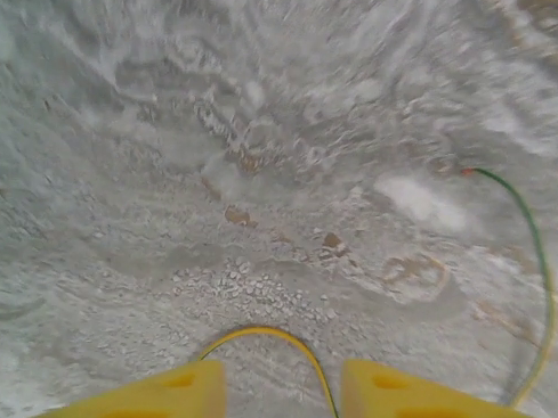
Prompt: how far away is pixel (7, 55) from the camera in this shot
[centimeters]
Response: 17

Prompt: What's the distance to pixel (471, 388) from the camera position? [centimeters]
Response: 15

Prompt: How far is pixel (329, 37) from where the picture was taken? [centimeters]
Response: 16

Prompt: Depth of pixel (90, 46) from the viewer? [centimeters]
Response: 17

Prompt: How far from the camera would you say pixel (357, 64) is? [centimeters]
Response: 16

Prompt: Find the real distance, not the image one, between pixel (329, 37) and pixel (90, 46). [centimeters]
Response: 9

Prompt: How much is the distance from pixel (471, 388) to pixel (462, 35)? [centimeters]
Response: 12

